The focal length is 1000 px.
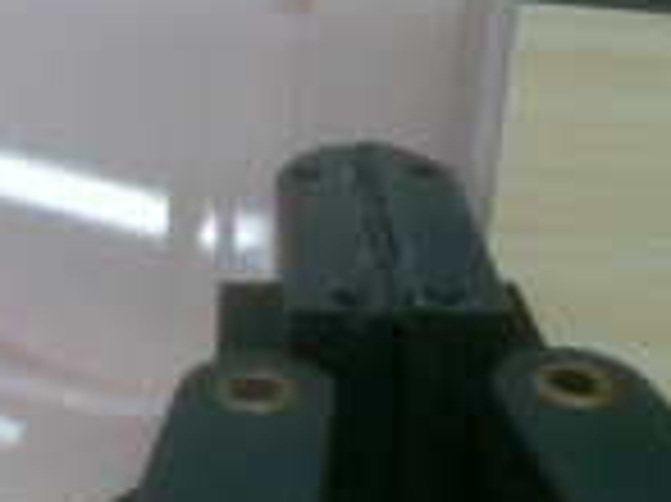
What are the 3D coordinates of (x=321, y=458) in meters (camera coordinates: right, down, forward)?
(-0.001, 0.013, 0.065)

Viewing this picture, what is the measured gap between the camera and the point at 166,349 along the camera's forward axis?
0.166 m

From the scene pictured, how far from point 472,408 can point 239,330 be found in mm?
20

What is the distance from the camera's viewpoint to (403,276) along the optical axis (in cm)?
8.6

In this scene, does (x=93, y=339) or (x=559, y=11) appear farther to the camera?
(x=559, y=11)

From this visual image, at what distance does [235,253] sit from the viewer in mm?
161

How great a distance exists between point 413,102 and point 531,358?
6.7 cm

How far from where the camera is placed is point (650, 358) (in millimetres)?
269

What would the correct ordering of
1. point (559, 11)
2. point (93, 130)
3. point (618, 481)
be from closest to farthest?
point (618, 481)
point (93, 130)
point (559, 11)

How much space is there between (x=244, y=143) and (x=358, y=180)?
0.170ft

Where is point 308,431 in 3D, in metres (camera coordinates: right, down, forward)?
(-0.002, 0.012, 0.067)

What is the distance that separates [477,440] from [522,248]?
215 millimetres

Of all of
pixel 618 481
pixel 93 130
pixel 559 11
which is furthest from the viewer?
pixel 559 11

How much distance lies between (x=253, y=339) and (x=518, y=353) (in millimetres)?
22

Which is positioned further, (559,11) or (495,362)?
(559,11)

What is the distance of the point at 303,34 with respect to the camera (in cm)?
15.0

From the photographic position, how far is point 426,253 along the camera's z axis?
90 mm

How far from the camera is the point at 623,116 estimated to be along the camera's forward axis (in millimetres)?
318

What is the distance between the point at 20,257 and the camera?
6.64 inches

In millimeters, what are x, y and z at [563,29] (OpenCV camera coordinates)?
(77, -76, 340)

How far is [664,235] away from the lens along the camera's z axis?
0.958 ft
